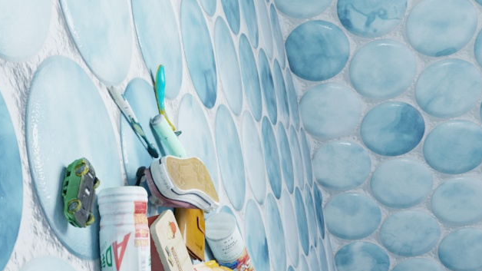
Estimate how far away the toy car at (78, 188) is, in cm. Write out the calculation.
Endpoints: (85, 158), (75, 227)
Actual size ≈ 8.6 cm
Size in the image = sqrt((85 - 75)^2 + (227 - 158)^2) = 70 px
Focal length ≈ 700 px
Distance from the camera = focal length * actual size / size in the image = 700 * 8.6 / 70 = 86.0 cm
